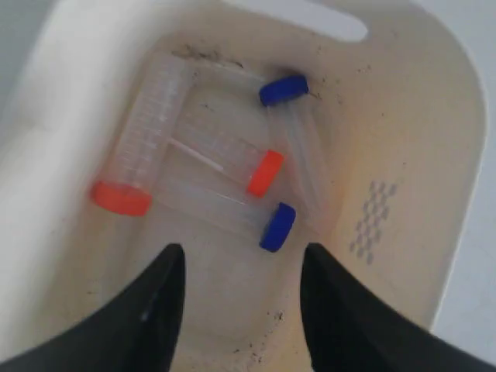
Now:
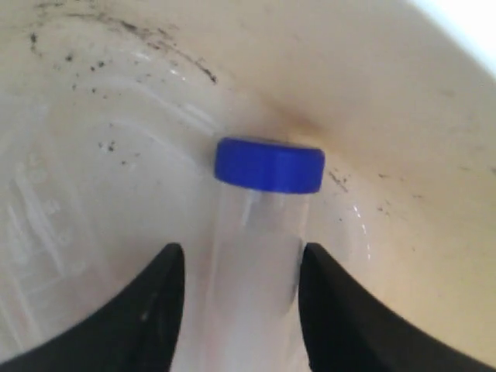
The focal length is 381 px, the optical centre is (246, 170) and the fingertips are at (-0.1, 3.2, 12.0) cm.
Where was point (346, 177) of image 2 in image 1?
[318, 91]
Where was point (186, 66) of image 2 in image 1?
[228, 64]
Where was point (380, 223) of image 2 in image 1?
[342, 110]
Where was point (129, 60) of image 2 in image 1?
[205, 69]
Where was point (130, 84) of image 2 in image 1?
[208, 79]
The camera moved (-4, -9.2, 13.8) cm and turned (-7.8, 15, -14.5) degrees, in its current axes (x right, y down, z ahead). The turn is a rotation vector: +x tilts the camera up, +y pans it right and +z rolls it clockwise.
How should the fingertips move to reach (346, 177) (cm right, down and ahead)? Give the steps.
Same point in image 1: (318, 91)
Lens distortion: small
With the camera's turn undone = (318, 91) rotated by (7.8, -15, 14.5) degrees = (243, 46)
Shift in y = 46 - 177 = -131 px
Pixels from centre = 46 - 170 = -124 px
Depth = (focal length * move down - pixels from centre * move ahead) / shift = (381 * (-9.2) - (-124) * 13.8) / (-131) = (-3505.2 - (-1711.2)) / (-131) = -1794 / (-131) = 13.7 cm
Right of the camera = (x - centre x) * depth / focal length = (346 - 246) * 13.7 / 381 = 3.6 cm
Down from the camera = (y - centre y) * depth / focal length = (177 - 170) * 13.7 / 381 = 0.3 cm
From the fingertips = (right, down, depth) - fingertips = (3.6, 0.3, 13.7) - (-0.1, 3.2, 12.0) = (3.7, -2.9, 1.7) cm
Would the fingertips close on that exact spot? no
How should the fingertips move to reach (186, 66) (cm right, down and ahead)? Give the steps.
Same point in image 1: (228, 64)
Lens distortion: small
With the camera's turn undone = (228, 64) rotated by (7.8, -15, 14.5) degrees = (159, -14)
Shift in y = -14 - 66 = -80 px
Pixels from centre = -14 - 170 = -184 px
Depth = (focal length * move down - pixels from centre * move ahead) / shift = (381 * (-9.2) - (-184) * 13.8) / (-80) = (-3505.2 - (-2539.2)) / (-80) = -966 / (-80) = 12.1 cm
Right of the camera = (x - centre x) * depth / focal length = (186 - 246) * 12.1 / 381 = -1.9 cm
Down from the camera = (y - centre y) * depth / focal length = (66 - 170) * 12.1 / 381 = -3.3 cm
From the fingertips = (right, down, depth) - fingertips = (-1.9, -3.3, 12.1) - (-0.1, 3.2, 12.0) = (-1.8, -6.5, 0.1) cm
Would the fingertips close on that exact spot? no
